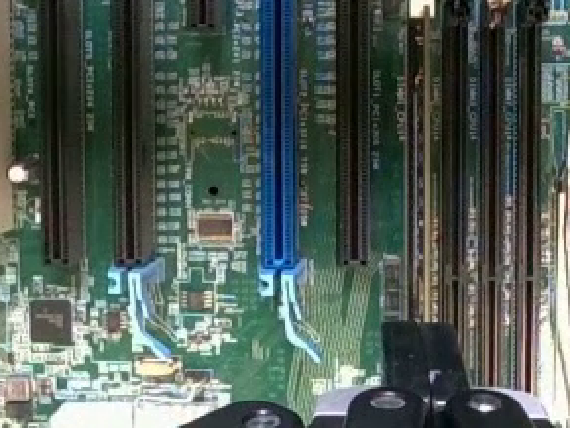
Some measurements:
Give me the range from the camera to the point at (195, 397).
About 23.3cm
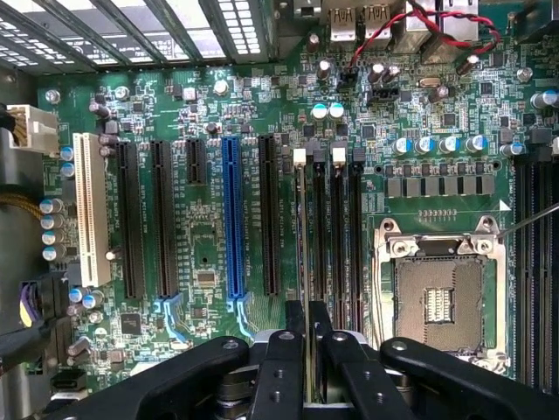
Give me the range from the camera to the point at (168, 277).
About 19.6cm
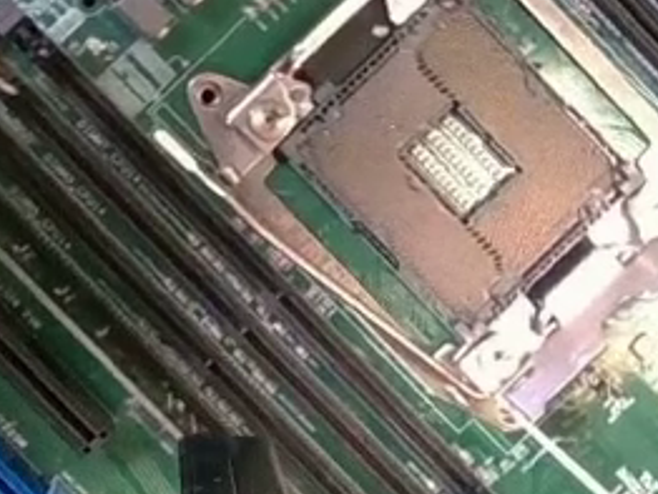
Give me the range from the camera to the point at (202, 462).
About 14.6cm
